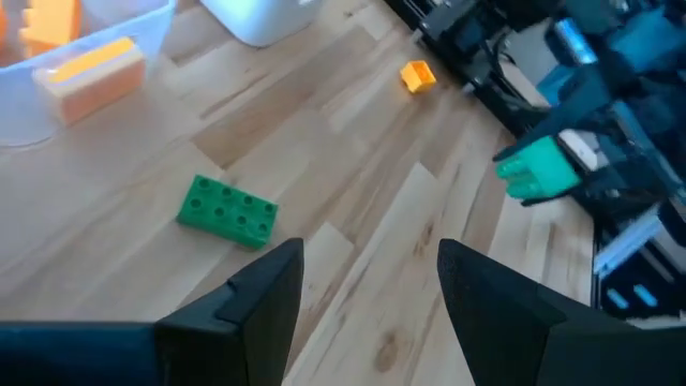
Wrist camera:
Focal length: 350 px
Scanning the photo from top to bottom, which of the green block at (222, 210) or the orange block at (50, 31) would you reach last? Answer: the green block
If I flick the orange block at (50, 31) sideways toward whichever left-or-right border of the image is closest, does it go right or left? Answer: left
Would a rightward sideways sweep of the gripper, in the camera's view, be the direction that could clip the green block at (222, 210)? Answer: no
Which half of the frame is the worse place to drop a tool that must not touch the orange block at (50, 31), left or right? Answer: left
Are both of these false from the camera's view: 'the green block at (222, 210) is left of the gripper' and 'the gripper is right of the green block at (222, 210)'? Answer: no
